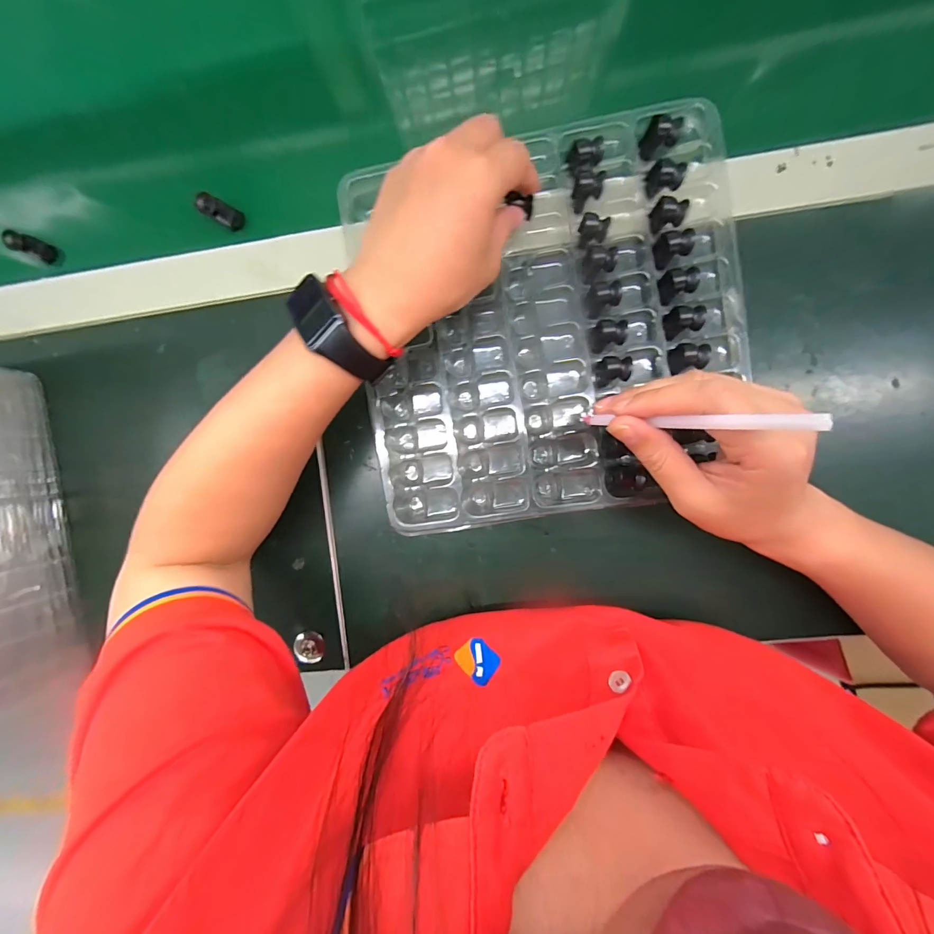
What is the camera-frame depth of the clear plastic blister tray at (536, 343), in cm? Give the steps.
Edge pixels: (555, 128), (552, 514)
True size parallel to the image plane: about 26.9 cm
Apparent size = sqrt((555 - 552)^2 + (514 - 128)^2) = 386 px
Focal length: about 410 px
Distance from the camera = focal length * true size / apparent size = 410 * 26.9 / 386 = 28.6 cm
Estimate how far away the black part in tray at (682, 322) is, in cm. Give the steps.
Edge pixels: (662, 327), (707, 311)
True size parallel to the image plane: about 3.1 cm
Apparent size = sqrt((707 - 662)^2 + (327 - 311)^2) = 48 px
Distance from the camera = focal length * true size / apparent size = 410 * 3.1 / 48 = 26.5 cm
